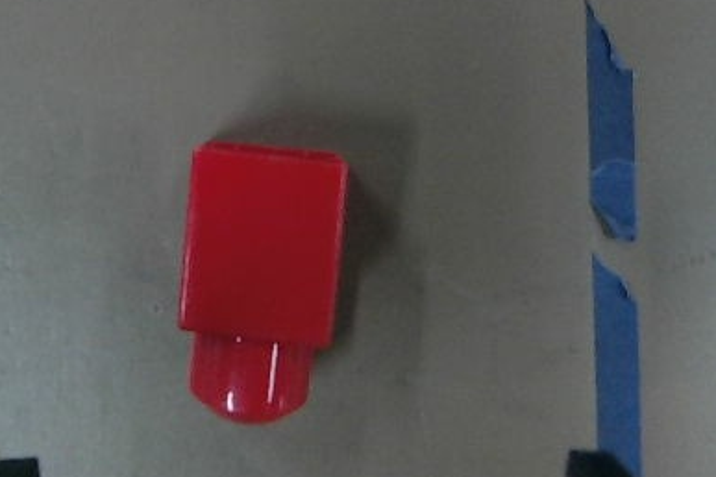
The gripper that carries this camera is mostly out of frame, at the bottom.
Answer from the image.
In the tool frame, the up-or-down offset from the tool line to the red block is 5 cm up.
